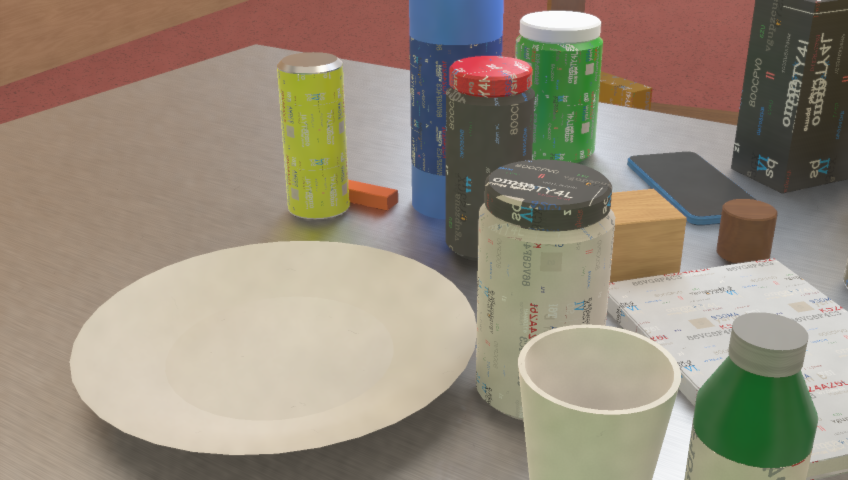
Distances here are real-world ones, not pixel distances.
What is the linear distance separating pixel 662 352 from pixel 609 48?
141.20 inches

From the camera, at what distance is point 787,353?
0.37 meters

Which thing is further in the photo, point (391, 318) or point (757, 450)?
point (391, 318)

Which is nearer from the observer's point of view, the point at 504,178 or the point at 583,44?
the point at 504,178

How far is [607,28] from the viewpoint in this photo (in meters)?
4.18

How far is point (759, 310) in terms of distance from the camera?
624 mm

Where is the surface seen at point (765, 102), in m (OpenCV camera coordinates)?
(0.306, -0.123, 0.832)

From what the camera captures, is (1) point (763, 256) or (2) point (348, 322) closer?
(2) point (348, 322)

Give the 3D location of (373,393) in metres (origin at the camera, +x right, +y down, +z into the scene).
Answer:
(-0.030, 0.091, 0.554)

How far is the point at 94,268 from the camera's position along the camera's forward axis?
2.347 feet

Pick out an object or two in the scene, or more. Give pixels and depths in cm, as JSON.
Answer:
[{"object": "bottle", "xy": [755, 406], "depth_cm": 38.2}, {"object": "jar", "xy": [538, 264], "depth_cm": 48.7}]

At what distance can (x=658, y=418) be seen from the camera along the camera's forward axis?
40.3cm

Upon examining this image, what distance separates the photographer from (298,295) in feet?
2.18

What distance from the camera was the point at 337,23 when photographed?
430.9 cm

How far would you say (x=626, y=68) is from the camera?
3581 millimetres

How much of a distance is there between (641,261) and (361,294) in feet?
0.66

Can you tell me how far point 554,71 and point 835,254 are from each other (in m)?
0.29

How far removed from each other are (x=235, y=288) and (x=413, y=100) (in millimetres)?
221
